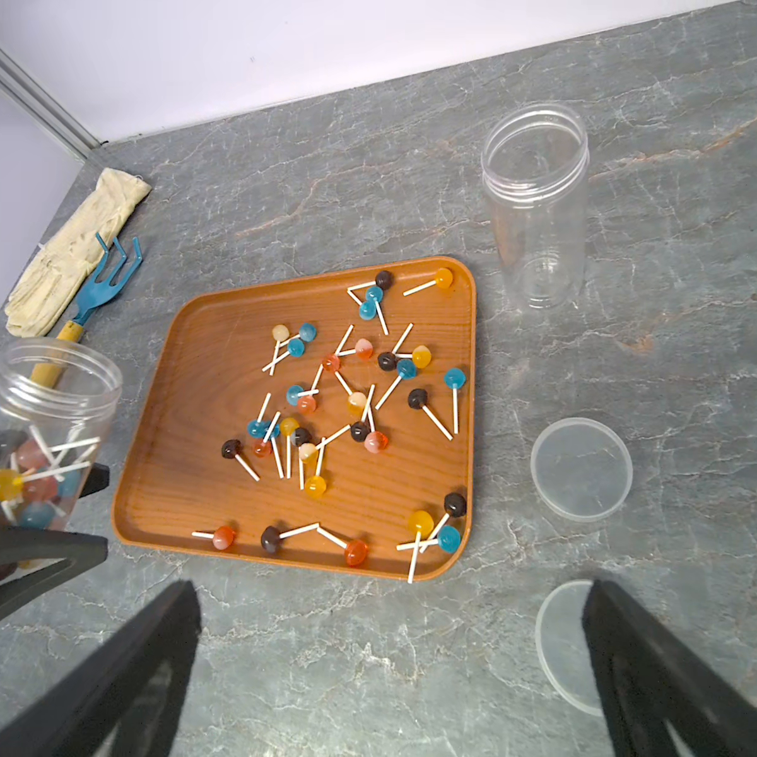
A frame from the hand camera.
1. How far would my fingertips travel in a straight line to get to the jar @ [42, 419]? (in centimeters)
roughly 18.9 cm
